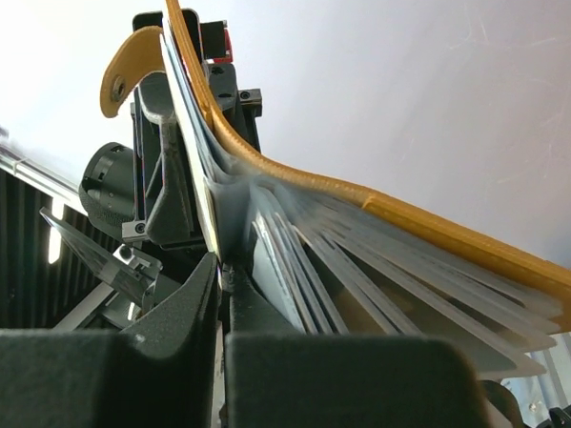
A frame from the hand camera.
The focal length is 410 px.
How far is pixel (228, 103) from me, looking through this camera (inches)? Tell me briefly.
The distance between the lens and pixel (228, 103) is 8.0 inches.
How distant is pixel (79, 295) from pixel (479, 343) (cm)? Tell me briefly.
The estimated distance from pixel (79, 295) to pixel (479, 343) is 471.7 centimeters.
